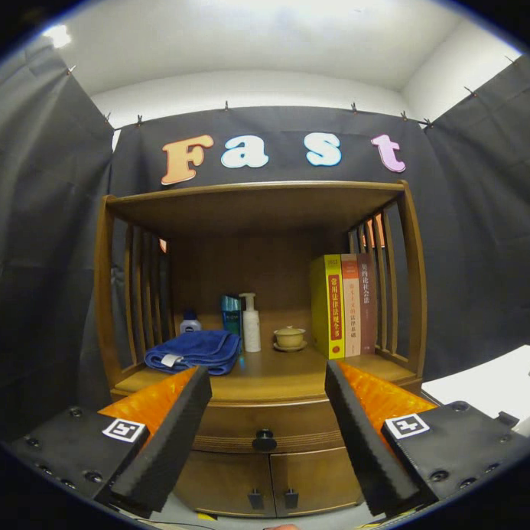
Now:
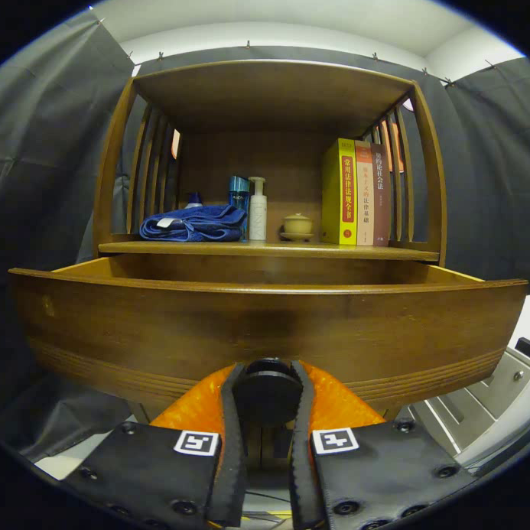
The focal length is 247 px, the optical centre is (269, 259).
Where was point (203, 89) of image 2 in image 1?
[182, 212]
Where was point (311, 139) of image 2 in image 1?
[298, 241]
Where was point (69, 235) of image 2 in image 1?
[71, 328]
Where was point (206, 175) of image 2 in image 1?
[198, 286]
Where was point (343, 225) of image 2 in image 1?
[332, 343]
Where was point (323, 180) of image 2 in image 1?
[311, 289]
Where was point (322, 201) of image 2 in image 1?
[311, 309]
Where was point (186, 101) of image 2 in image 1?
[167, 220]
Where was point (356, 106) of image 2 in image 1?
[341, 213]
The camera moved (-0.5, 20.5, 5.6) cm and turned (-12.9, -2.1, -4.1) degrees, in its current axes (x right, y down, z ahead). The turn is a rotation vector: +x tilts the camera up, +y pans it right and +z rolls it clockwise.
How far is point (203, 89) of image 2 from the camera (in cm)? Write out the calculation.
Match in image 1: (182, 212)
Lens distortion: too large to triangulate
Depth by eye ≈ 41.4 cm
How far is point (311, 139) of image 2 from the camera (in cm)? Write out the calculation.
Match in image 1: (298, 241)
Lens distortion: too large to triangulate
Depth by eye ≈ 68.2 cm
